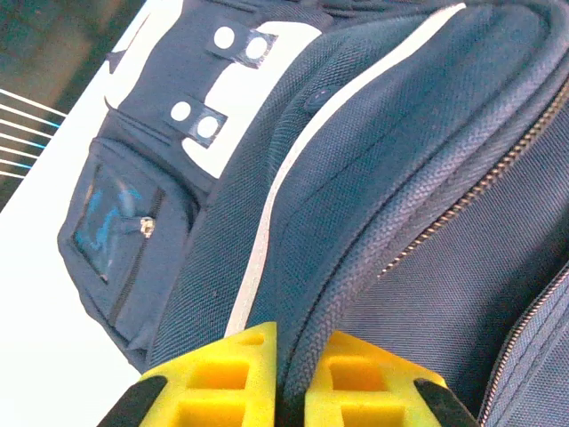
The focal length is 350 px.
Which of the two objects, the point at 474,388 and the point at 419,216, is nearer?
the point at 419,216

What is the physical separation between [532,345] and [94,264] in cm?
28.4

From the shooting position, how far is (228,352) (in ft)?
0.236

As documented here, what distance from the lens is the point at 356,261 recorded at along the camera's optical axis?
0.062 m

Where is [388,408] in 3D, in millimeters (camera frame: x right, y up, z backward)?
(17, -32, -57)

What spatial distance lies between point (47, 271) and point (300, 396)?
1.523 feet

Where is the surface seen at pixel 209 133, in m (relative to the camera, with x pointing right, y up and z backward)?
(-0.049, 0.052, -0.227)

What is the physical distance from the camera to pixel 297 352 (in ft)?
0.211

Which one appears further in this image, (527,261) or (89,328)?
(89,328)

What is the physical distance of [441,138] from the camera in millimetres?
67

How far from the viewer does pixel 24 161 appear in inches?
18.22

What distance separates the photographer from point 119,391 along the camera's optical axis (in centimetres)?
35.3

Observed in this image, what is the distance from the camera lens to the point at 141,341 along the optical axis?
23.8 cm

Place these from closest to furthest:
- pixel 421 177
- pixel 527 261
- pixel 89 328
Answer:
pixel 421 177 → pixel 527 261 → pixel 89 328

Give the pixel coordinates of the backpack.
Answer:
[382,152]

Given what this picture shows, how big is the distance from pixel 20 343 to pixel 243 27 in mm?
459

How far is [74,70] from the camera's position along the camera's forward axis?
42.3 cm

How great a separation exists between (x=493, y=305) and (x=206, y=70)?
0.729 ft
